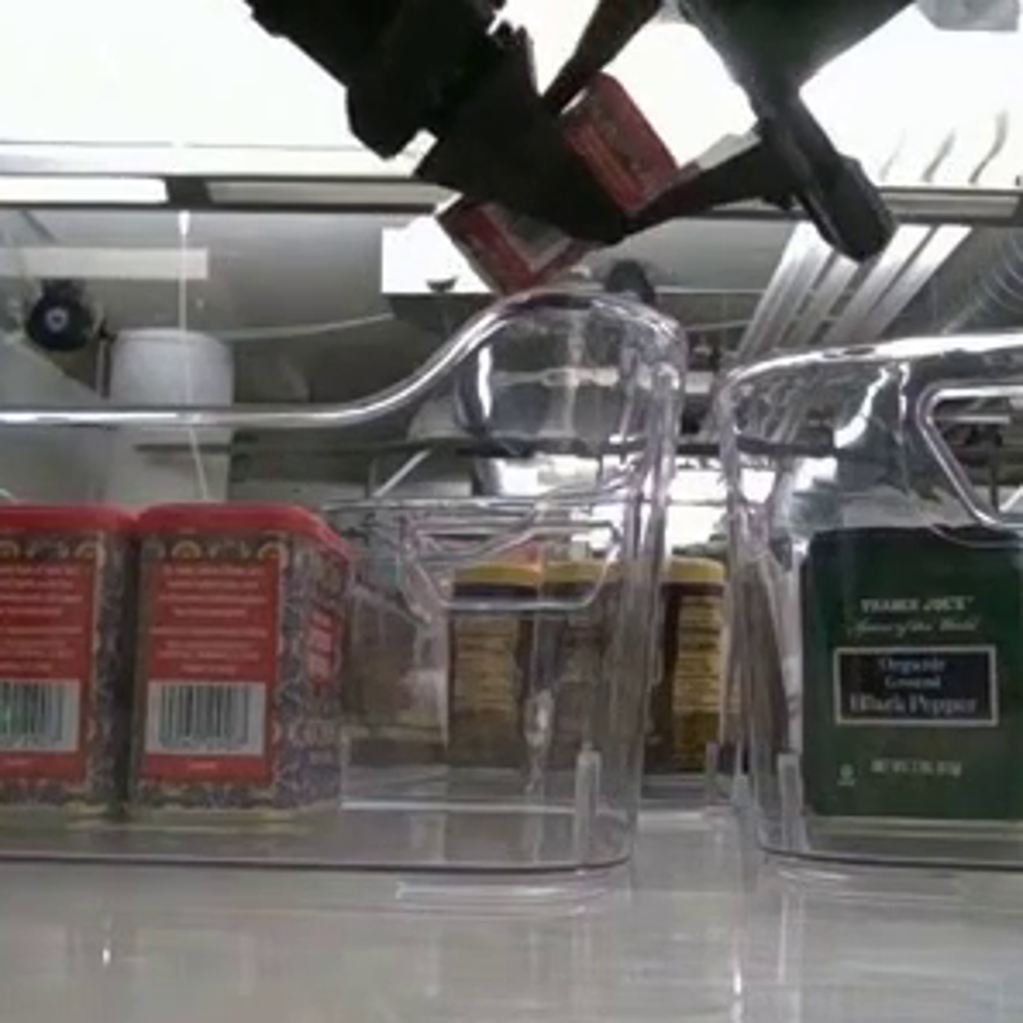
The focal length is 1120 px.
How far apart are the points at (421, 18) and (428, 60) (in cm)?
1.1
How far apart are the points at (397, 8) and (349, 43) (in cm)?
7.2
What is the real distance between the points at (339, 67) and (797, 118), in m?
0.17
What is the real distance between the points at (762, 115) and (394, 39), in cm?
16.2
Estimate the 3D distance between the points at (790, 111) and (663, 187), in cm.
5.5
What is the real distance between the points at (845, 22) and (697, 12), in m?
0.05
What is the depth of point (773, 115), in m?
0.43
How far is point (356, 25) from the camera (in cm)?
38.6
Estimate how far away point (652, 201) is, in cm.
43.2
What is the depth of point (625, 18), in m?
0.39
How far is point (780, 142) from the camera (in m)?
0.43
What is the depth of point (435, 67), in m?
0.33
